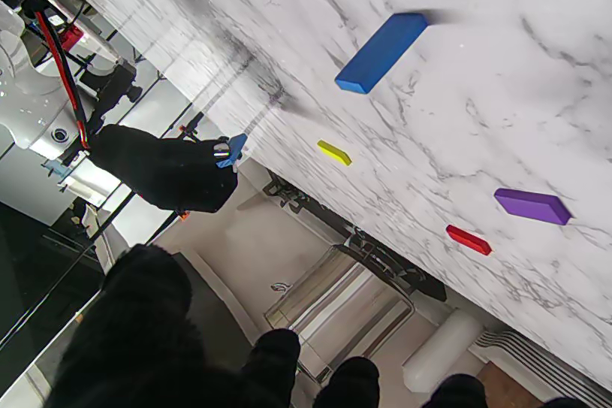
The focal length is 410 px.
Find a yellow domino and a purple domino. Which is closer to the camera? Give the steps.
Yellow domino: pixel (338, 155), depth ≈ 46.6 cm
Purple domino: pixel (524, 204), depth ≈ 25.0 cm
Compare the depths: 25.0 < 46.6
Closer: purple domino
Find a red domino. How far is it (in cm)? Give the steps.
Pixel: (464, 237)
Endpoints: (446, 229), (491, 251)
Size in pixels = √((491 − 446)² + (251 − 229)²) = 50 px
Real size ≈ 4.7 cm
Distance = focal length × real size ÷ size in pixels = 410 × 4.7 ÷ 50 = 38.5 cm
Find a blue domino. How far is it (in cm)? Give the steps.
Pixel: (381, 52)
Endpoints: (346, 90), (416, 13)
Size in pixels = √((416 − 346)² + (90 − 13)²) = 104 px
Real size ≈ 4.6 cm
Distance = focal length × real size ÷ size in pixels = 410 × 4.6 ÷ 104 = 18.1 cm
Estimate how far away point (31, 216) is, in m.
4.518
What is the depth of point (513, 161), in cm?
23.1
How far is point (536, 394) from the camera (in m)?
0.602
